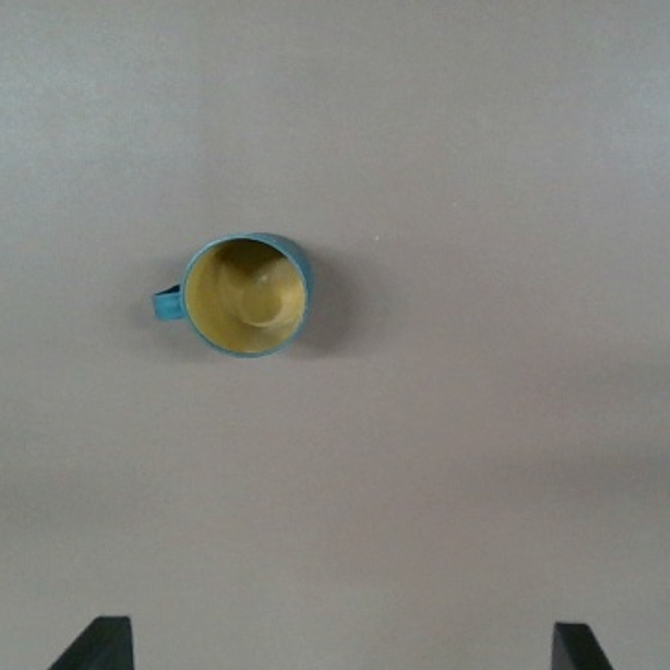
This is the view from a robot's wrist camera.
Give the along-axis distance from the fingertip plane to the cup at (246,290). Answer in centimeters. 41
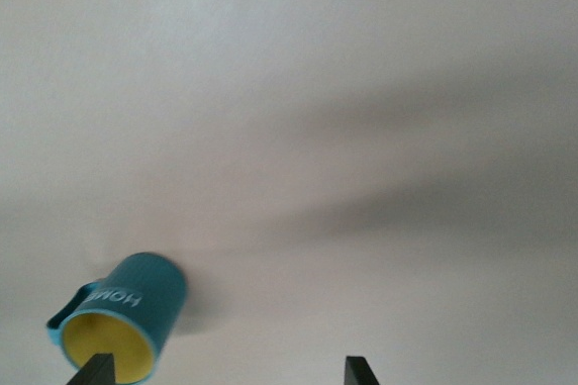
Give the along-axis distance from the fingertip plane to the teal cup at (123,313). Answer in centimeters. 12
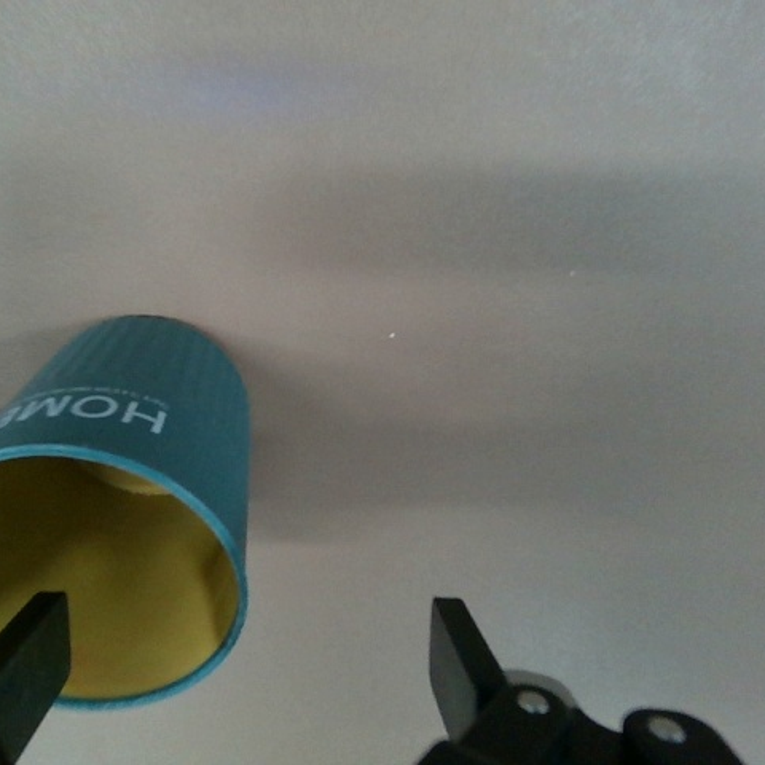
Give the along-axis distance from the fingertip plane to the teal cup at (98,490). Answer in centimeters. 8
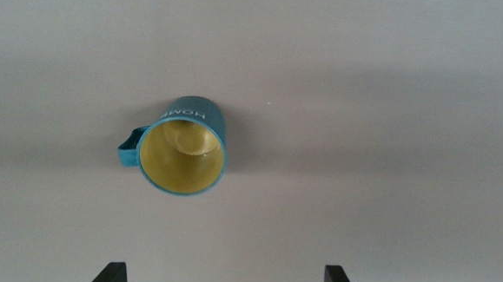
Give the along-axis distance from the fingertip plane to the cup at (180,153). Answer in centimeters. 25
